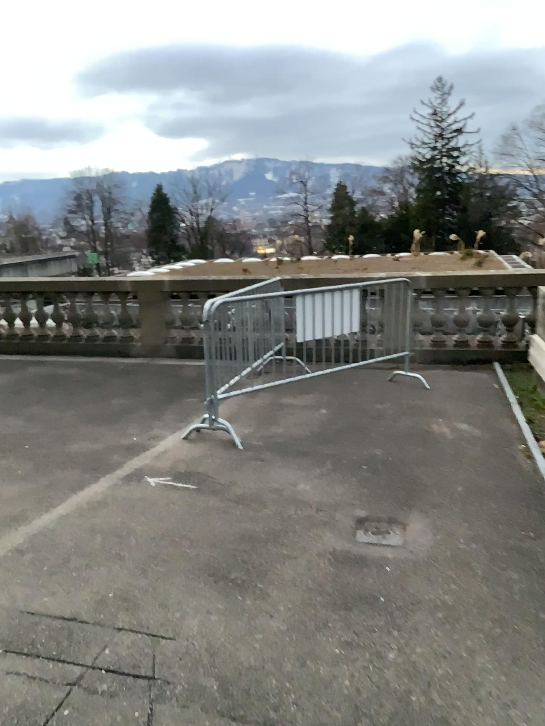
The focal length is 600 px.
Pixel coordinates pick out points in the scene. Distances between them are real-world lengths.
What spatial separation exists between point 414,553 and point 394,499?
623 millimetres

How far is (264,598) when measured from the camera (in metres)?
2.74

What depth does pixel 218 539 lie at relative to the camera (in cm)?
328

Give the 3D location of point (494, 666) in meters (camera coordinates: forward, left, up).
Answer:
(2.29, -0.84, -1.18)

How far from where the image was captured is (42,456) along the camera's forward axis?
4.57 m

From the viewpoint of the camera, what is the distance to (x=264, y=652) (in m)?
2.39

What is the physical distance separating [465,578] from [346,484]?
46.2 inches

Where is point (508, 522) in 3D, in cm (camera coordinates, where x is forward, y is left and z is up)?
(339, -133, -94)

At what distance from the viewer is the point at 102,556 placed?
3.11 meters

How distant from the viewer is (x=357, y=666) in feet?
7.59

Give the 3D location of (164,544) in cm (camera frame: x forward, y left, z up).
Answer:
(322, 57, -101)

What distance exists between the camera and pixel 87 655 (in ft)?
7.82

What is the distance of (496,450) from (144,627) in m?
2.89

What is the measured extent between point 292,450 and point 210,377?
94 cm

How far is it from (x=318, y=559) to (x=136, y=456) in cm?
191

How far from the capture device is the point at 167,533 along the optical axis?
3342 mm

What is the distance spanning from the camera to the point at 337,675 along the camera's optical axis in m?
2.27
